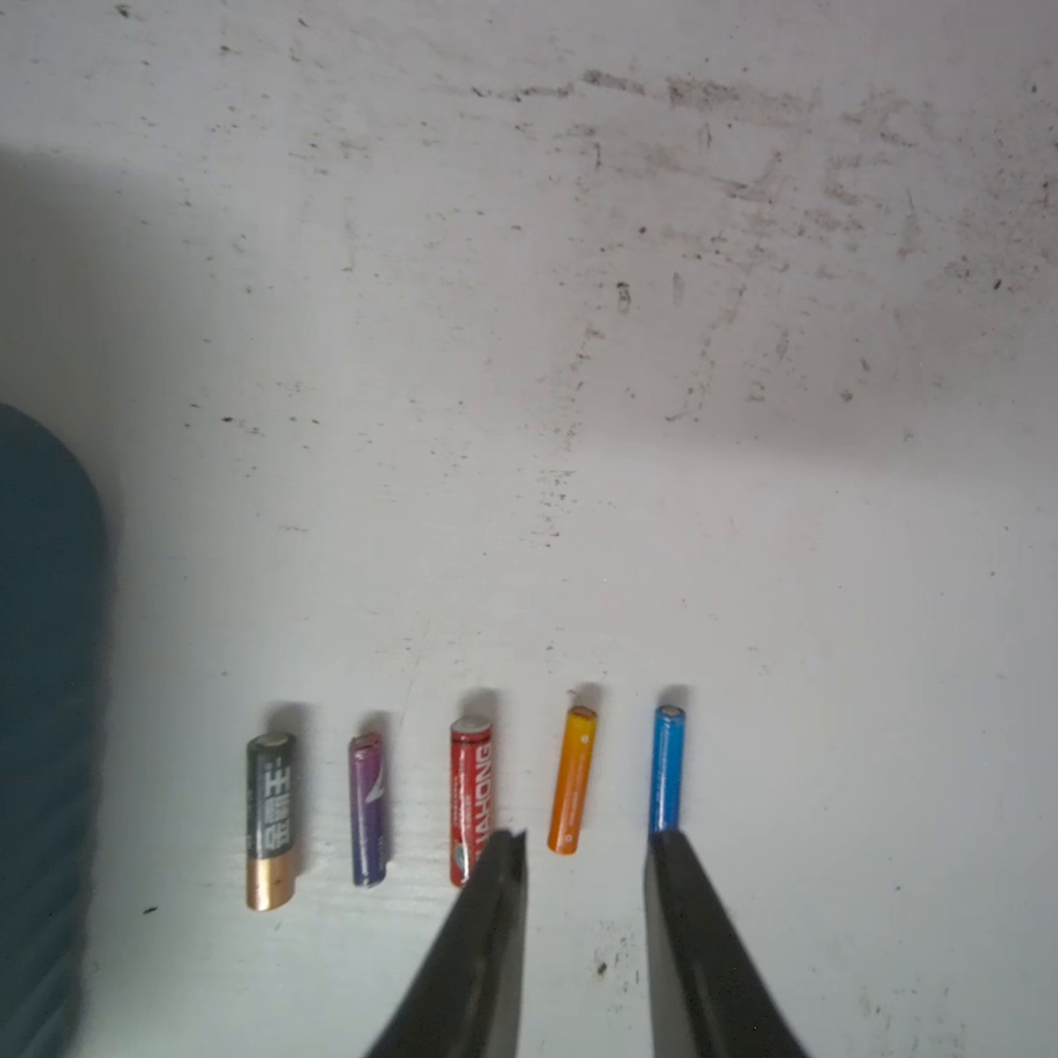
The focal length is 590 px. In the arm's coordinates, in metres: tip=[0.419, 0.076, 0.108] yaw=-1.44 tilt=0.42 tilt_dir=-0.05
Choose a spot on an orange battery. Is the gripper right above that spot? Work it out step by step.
Orange battery: at (579, 721)
Going straight down, the gripper lands at: (552, 672)
Offset right in the image ≈ 0.008 m
Offset up in the image ≈ -0.012 m
Image right, in the arm's axes = (cos(yaw), sin(yaw)) = (cos(-1.44), sin(-1.44)) = (0.130, -0.991)
Image up, in the arm's axes = (-sin(yaw), cos(yaw)) = (0.991, 0.130)
Move = offset right * image right + offset up * image up = 0.008 * (0.130, -0.991) + (-0.012) * (0.991, 0.130) = (-0.011, -0.009) m
New position = tip + move = (0.419, 0.076) + (-0.011, -0.009) = (0.408, 0.067) m
Length of the move = sqrt((-0.011)^2 + (-0.009)^2) = 0.014 m
Lined up (within 0.02 m)? 0.014 < 0.02, so yes
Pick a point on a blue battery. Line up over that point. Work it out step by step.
Blue battery: at (667, 721)
Going straight down, the gripper lands at: (552, 672)
Offset right in the image ≈ 0.038 m
Offset up in the image ≈ -0.013 m
Image right, in the arm's axes = (cos(yaw), sin(yaw)) = (cos(-1.44), sin(-1.44)) = (0.130, -0.991)
Image up, in the arm's axes = (-sin(yaw), cos(yaw)) = (0.991, 0.130)
Move = offset right * image right + offset up * image up = 0.038 * (0.130, -0.991) + (-0.013) * (0.991, 0.130) = (-0.008, -0.039) m
New position = tip + move = (0.419, 0.076) + (-0.008, -0.039) = (0.411, 0.037) m
Length of the move = sqrt((-0.008)^2 + (-0.039)^2) = 0.040 m
Already lined up (within 0.02 m)? 0.040 >= 0.02, so no
